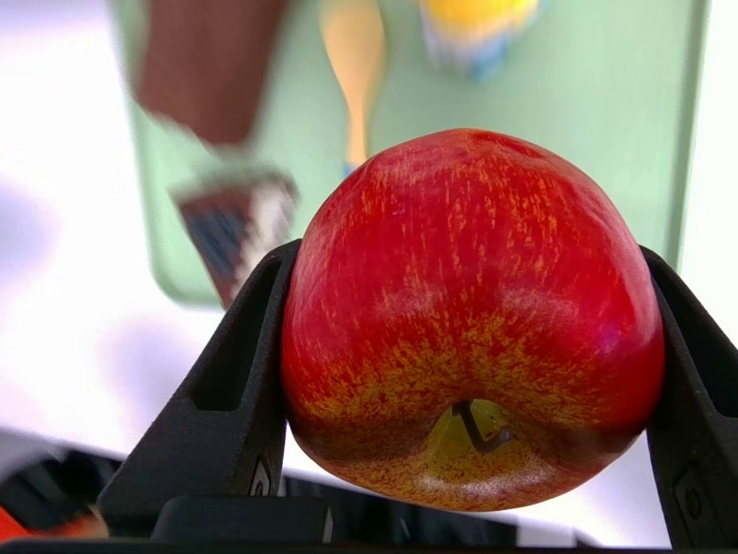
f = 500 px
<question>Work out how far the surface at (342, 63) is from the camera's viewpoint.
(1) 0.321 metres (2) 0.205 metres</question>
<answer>(1)</answer>
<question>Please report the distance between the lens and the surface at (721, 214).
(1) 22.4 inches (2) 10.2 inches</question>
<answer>(2)</answer>
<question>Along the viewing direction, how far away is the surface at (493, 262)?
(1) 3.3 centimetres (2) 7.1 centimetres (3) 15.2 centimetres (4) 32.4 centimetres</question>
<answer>(2)</answer>
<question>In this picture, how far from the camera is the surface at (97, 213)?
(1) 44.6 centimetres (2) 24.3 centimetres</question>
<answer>(1)</answer>
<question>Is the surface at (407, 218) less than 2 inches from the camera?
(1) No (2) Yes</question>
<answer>(1)</answer>
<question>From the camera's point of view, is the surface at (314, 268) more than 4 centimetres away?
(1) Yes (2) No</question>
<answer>(1)</answer>
